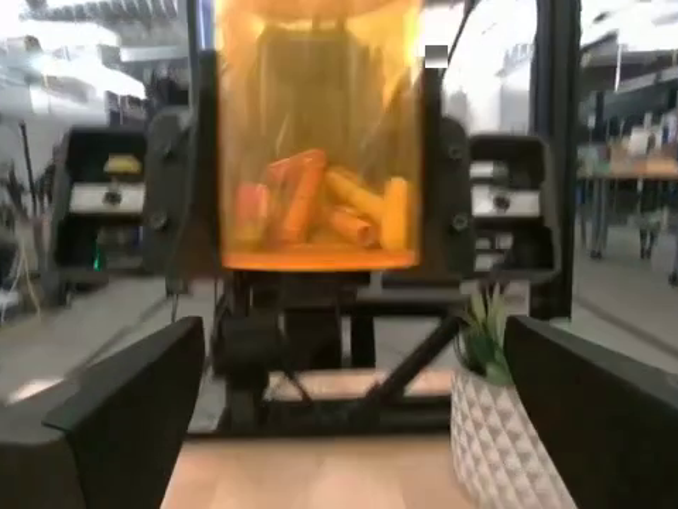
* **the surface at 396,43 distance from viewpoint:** 4.1 inches
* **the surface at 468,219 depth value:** 6.1 inches
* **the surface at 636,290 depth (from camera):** 150.8 inches
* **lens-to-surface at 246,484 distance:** 18.2 inches
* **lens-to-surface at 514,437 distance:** 15.6 inches
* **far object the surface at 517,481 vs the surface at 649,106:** The surface at 649,106
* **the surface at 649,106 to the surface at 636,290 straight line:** 89.7 inches
